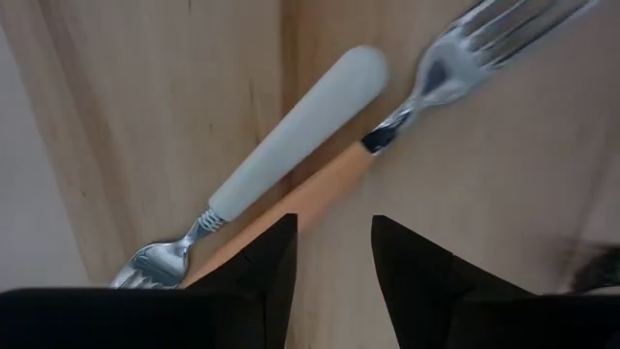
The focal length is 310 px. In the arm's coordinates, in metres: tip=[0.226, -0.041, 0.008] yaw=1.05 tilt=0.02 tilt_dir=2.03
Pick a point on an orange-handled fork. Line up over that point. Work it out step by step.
Orange-handled fork: pixel (334, 174)
Going straight down, the gripper lands at: (335, 203)
Offset right in the image ≈ -0.001 m
Offset up in the image ≈ 0.016 m
Image right, in the arm's axes = (cos(yaw), sin(yaw)) = (cos(1.05), sin(1.05)) = (0.498, 0.867)
Image up, in the arm's axes = (-sin(yaw), cos(yaw)) = (-0.867, 0.498)
Move = offset right × image right + offset up × image up = -0.001 × (0.498, 0.867) + 0.016 × (-0.867, 0.498) = (-0.014, 0.007) m
New position = tip + move = (0.226, -0.041) + (-0.014, 0.007) = (0.212, -0.034) m
Length of the move = √((-0.014)² + 0.007²) = 0.016 m
Lined up before moving (within 0.02 m)? 0.016 < 0.02, so yes
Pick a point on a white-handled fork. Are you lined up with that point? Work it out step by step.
White-handled fork: pixel (301, 137)
Going straight down, the gripper lands at: (335, 203)
Offset right in the image ≈ -0.014 m
Offset up in the image ≈ 0.030 m
Image right, in the arm's axes = (cos(yaw), sin(yaw)) = (cos(1.05), sin(1.05)) = (0.498, 0.867)
Image up, in the arm's axes = (-sin(yaw), cos(yaw)) = (-0.867, 0.498)
Move = offset right × image right + offset up × image up = -0.014 × (0.498, 0.867) + 0.030 × (-0.867, 0.498) = (-0.033, 0.003) m
New position = tip + move = (0.226, -0.041) + (-0.033, 0.003) = (0.193, -0.038) m
Length of the move = √((-0.033)² + 0.003²) = 0.033 m
Lined up (within 0.02 m)? 0.033 ≥ 0.02, so no
